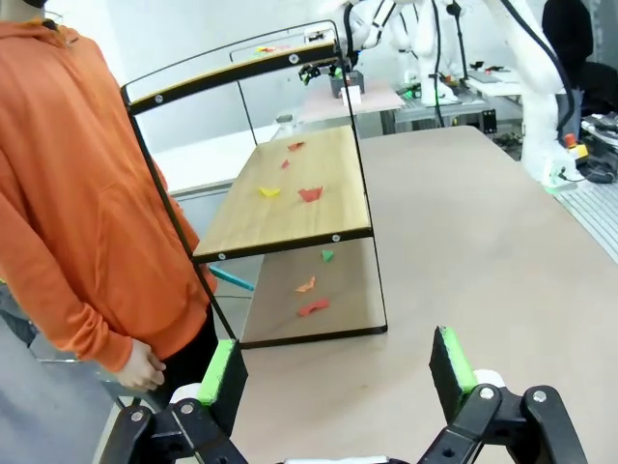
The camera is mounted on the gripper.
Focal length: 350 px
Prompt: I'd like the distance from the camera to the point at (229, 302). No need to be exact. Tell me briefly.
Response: Its depth is about 1.9 meters.

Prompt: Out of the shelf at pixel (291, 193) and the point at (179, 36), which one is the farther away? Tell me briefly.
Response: Farther: the point at (179, 36)

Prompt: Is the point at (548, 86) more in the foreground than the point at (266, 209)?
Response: No

